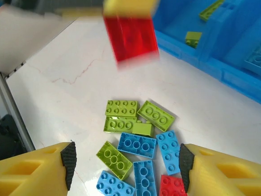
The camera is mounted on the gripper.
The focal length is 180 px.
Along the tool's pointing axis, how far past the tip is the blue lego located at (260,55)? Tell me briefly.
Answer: Estimated 8.9 in.
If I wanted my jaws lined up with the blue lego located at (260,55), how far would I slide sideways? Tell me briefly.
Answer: Maybe 9.0 in right.
